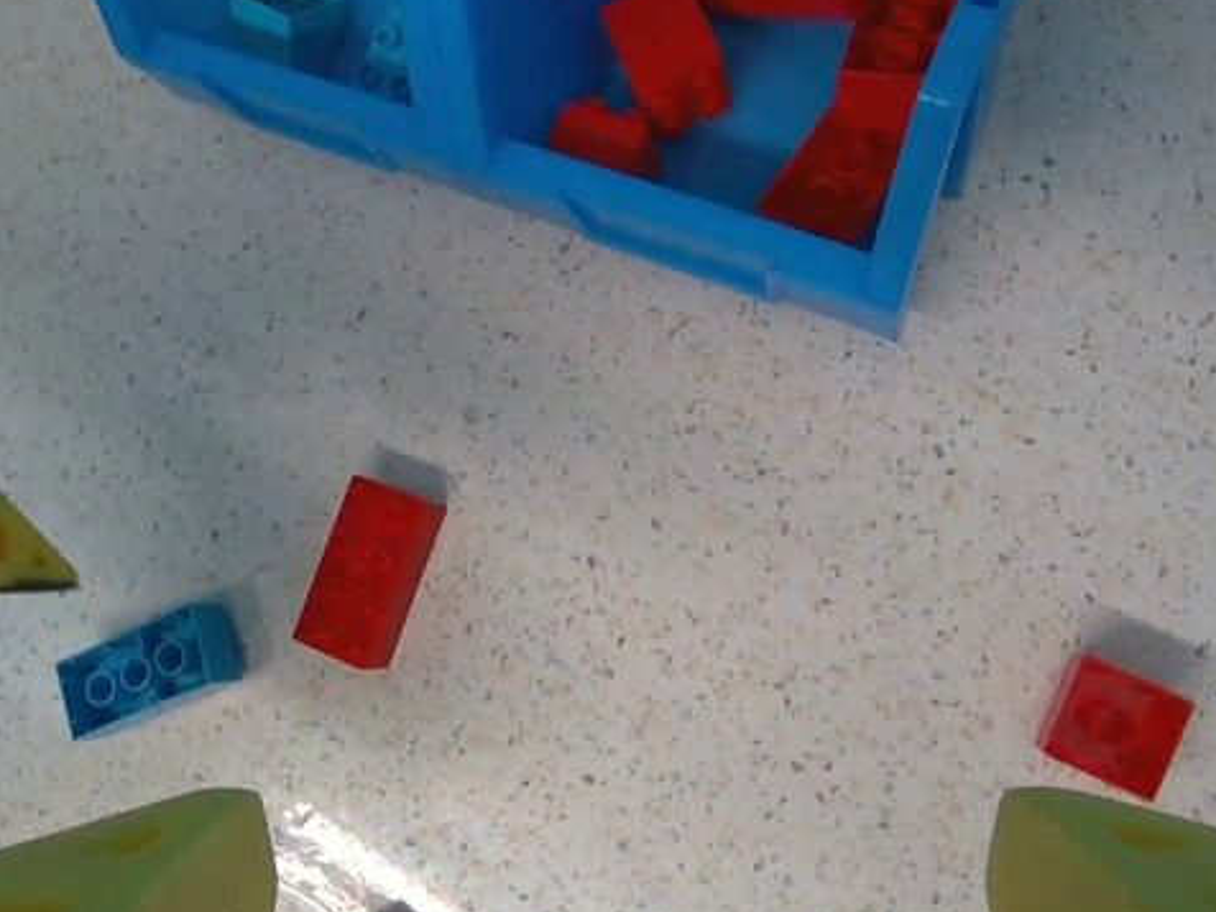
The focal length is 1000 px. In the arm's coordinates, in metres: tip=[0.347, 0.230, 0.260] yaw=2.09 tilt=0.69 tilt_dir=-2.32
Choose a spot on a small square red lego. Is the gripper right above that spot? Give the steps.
Small square red lego: pixel (1117, 724)
Spot straight below the gripper: (802, 709)
Offset right in the image ≈ 0.092 m
Offset up in the image ≈ -0.003 m
Image right, in the arm's axes = (cos(yaw), sin(yaw)) = (cos(2.09), sin(2.09)) = (-0.496, 0.868)
Image up, in the arm's axes = (-sin(yaw), cos(yaw)) = (-0.868, -0.496)
Move = offset right × image right + offset up × image up = 0.092 × (-0.496, 0.868) + (-0.003) × (-0.868, -0.496) = (-0.043, 0.081) m
Goal = tip + move = (0.347, 0.230) + (-0.043, 0.081) = (0.304, 0.311) m
Distance to move = √((-0.043)² + 0.081²) = 0.092 m
Lined up (within 0.02 m)? 0.092 ≥ 0.02, so no
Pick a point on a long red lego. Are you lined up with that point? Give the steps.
Long red lego: pixel (387, 530)
Spot straight below the gripper: (802, 709)
Offset right in the image ≈ -0.142 m
Offset up in the image ≈ 0.062 m
Image right, in the arm's axes = (cos(yaw), sin(yaw)) = (cos(2.09), sin(2.09)) = (-0.496, 0.868)
Image up, in the arm's axes = (-sin(yaw), cos(yaw)) = (-0.868, -0.496)
Move = offset right × image right + offset up × image up = -0.142 × (-0.496, 0.868) + 0.062 × (-0.868, -0.496) = (0.017, -0.154) m
Goal = tip + move = (0.347, 0.230) + (0.017, -0.154) = (0.364, 0.076) m
Distance to move = √(0.017² + (-0.154)²) = 0.155 m
Lined up (within 0.02 m)? 0.155 ≥ 0.02, so no
